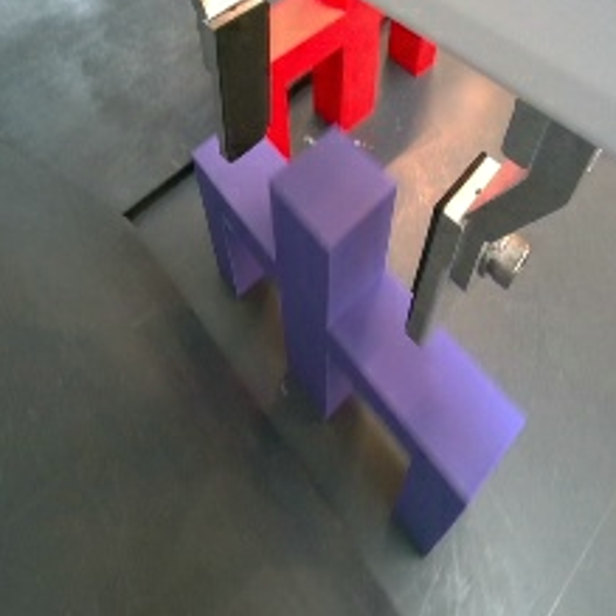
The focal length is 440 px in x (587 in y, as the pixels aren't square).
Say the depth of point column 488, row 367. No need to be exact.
9in

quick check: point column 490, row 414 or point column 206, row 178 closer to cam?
point column 490, row 414

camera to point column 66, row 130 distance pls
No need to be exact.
10in

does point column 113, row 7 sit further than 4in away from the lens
yes

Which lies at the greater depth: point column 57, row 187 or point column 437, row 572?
point column 57, row 187

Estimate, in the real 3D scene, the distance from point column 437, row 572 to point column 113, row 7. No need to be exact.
11in

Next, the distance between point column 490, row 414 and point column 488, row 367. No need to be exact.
3in

